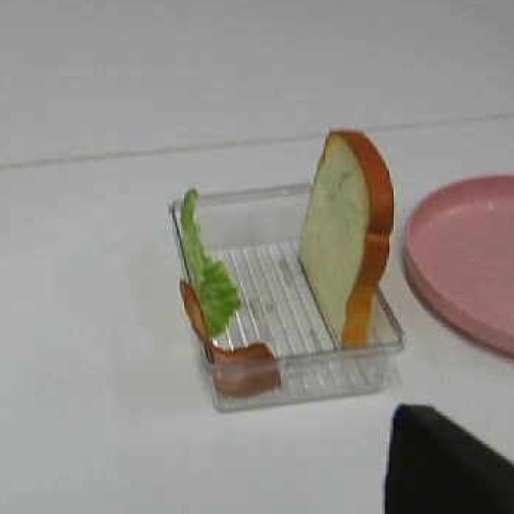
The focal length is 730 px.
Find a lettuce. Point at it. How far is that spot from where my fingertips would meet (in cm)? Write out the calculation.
Where the fingertips would meet: at (173, 461), depth ≈ 12.1 cm
Lettuce: at (211, 280), depth ≈ 56.2 cm
Ahead = object depth - fingertip depth = 56.2 - 12.1 = 44.1 cm
Right of the fingertips ≈ 2.9 cm
Down from the fingertips ≈ -2.3 cm
Straight-line distance = √(ahead² + right² + down²) = √(44.1² + 2.9² + (-2.3)²) = 44.3 cm
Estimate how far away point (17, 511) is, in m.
0.446
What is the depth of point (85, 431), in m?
0.490
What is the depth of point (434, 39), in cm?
95.1
